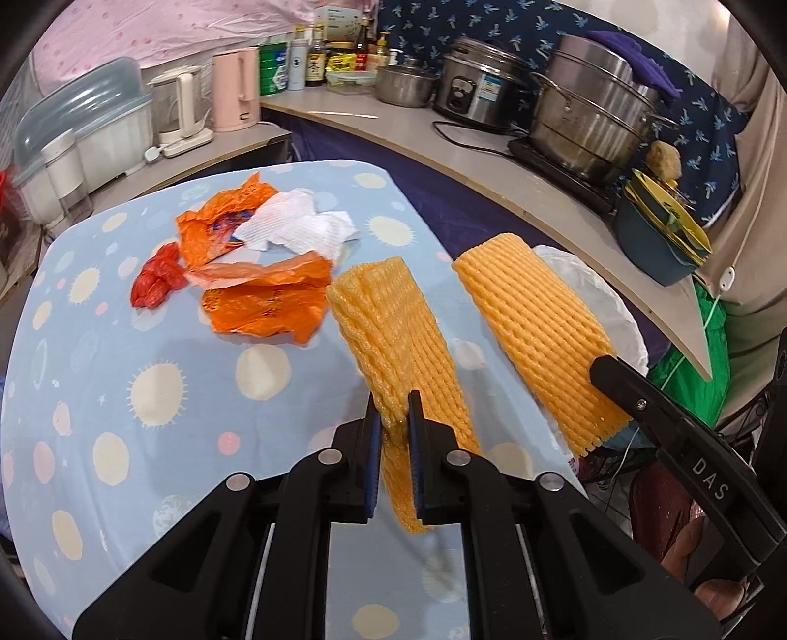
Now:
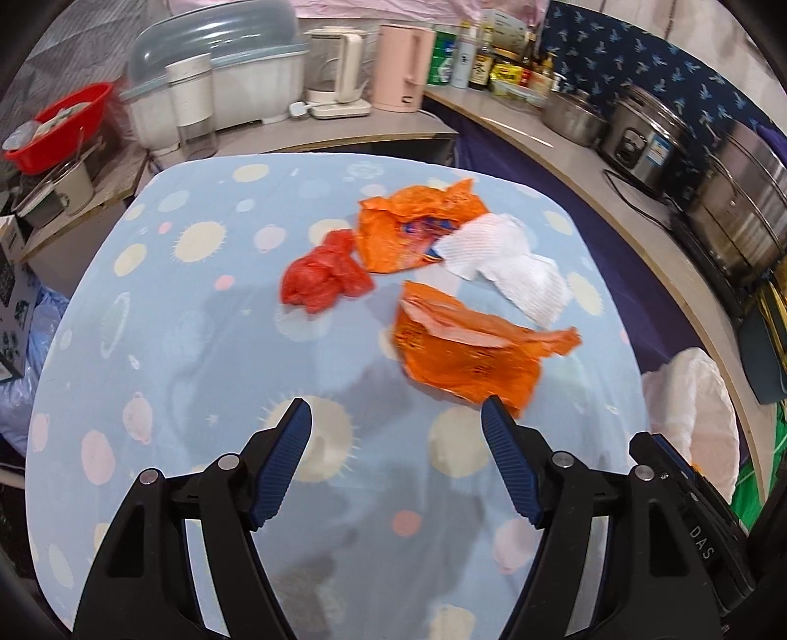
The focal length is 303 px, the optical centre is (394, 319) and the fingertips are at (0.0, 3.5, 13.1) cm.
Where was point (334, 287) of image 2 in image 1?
[161, 285]
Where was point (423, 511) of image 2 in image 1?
[240, 430]
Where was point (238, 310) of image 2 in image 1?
[110, 323]
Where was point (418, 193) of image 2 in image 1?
[222, 197]
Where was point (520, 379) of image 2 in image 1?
[301, 310]
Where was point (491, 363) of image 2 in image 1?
[279, 305]
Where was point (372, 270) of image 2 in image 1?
[190, 266]
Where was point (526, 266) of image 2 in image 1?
[308, 223]
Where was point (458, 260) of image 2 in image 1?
[256, 239]
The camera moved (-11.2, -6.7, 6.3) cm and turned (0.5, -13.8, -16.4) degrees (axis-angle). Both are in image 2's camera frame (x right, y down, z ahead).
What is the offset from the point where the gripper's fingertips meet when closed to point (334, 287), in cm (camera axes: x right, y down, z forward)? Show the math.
In image 1: (161, 285)
Lens distortion: too large to triangulate
Estimated depth ≈ 23.2 cm
Right of the camera = (x − centre x) × depth / focal length = (334 − 394) × 23.2 / 303 = -4.6 cm
Down from the camera = (y − centre y) × depth / focal length = (287 − 319) × 23.2 / 303 = -2.5 cm
From the fingertips = (right, down, depth) − fingertips = (-4.6, -2.5, 23.2) − (0.0, 3.5, 13.1) = (-4.6, -6.0, 10.1) cm
Between the fingers? no
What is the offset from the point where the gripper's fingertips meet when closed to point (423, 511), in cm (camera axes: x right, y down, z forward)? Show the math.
In image 1: (240, 430)
Lens distortion: too large to triangulate
Estimated depth ≈ 17.2 cm
Right of the camera ≈ 1.9 cm
Down from the camera ≈ 12.7 cm
From the fingertips = (right, down, depth) − fingertips = (1.9, 12.7, 17.2) − (0.0, 3.5, 13.1) = (1.9, 9.2, 4.1) cm
Between the fingers? no
